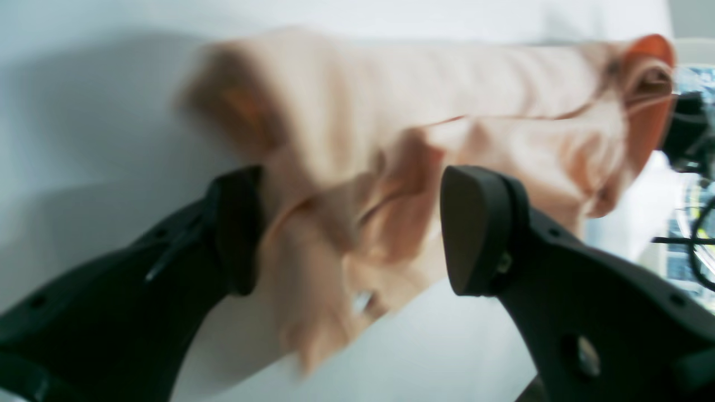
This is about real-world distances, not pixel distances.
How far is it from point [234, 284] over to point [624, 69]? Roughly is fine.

37 centimeters.

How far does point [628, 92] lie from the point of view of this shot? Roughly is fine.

28 centimeters.

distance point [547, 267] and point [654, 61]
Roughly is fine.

34 centimeters.

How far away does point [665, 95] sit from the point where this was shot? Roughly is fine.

28 centimeters.

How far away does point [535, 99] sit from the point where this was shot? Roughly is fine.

21 centimeters.

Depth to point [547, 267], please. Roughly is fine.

7 centimeters.

